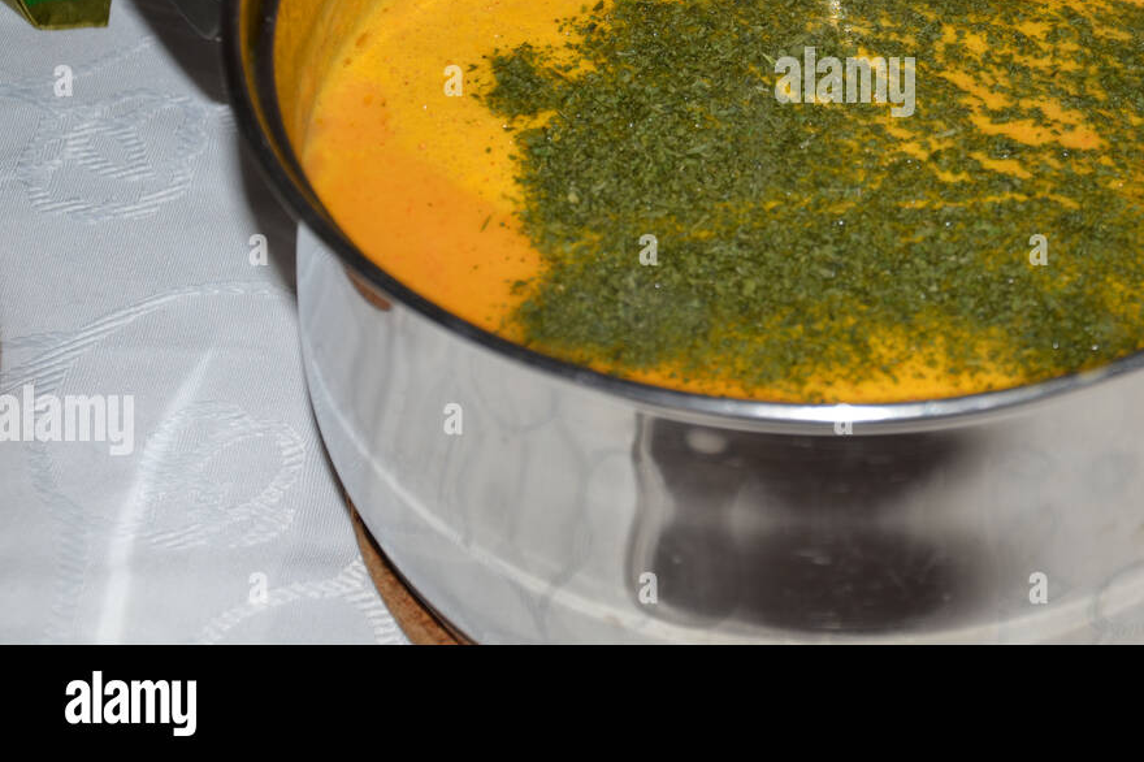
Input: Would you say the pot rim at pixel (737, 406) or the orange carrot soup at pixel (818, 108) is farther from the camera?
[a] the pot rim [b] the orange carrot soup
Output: [b]
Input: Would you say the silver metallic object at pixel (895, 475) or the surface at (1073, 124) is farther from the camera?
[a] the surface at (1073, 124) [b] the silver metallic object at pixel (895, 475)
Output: [a]
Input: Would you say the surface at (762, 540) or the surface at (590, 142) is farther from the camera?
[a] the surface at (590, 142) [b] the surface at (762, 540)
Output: [a]
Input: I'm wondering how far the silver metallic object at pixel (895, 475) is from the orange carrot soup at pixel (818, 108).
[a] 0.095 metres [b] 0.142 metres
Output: [b]
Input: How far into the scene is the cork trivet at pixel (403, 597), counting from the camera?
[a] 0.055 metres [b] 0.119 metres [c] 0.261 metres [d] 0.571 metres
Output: [d]
